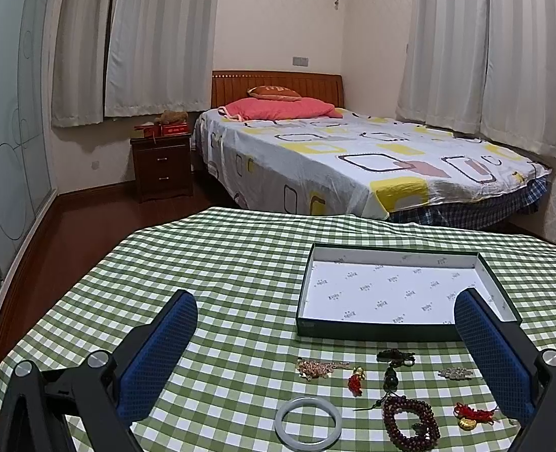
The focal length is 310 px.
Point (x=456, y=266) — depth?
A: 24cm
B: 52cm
B: 52cm
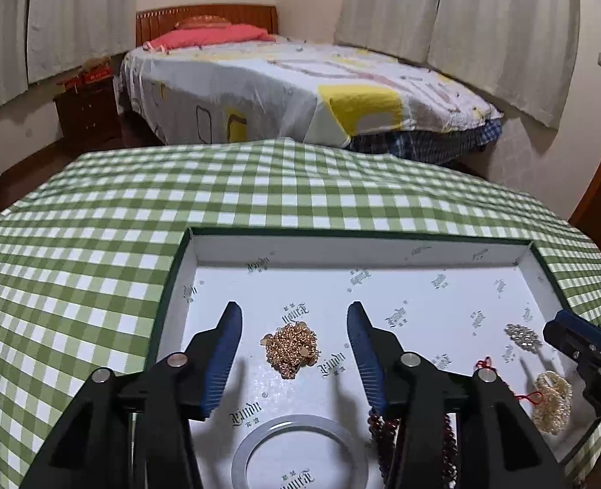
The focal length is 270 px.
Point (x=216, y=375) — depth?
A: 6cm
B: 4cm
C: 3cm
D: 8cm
D: 8cm
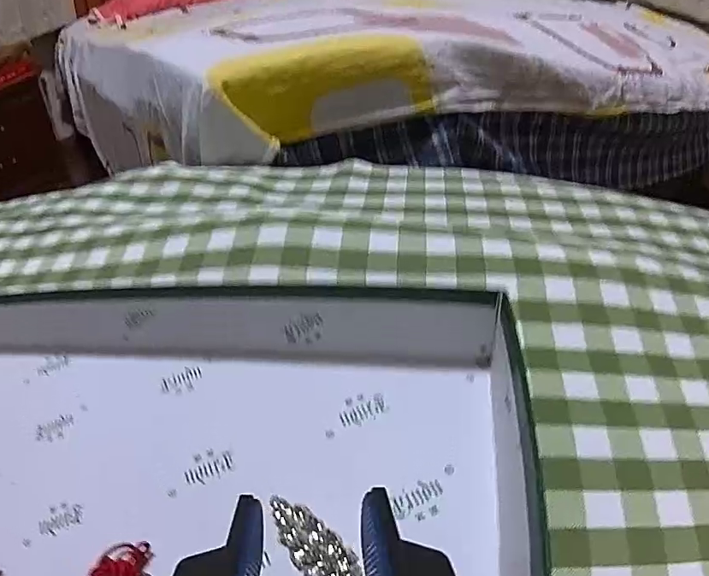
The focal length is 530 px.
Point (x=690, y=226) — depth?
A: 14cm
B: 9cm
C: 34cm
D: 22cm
C: 34cm
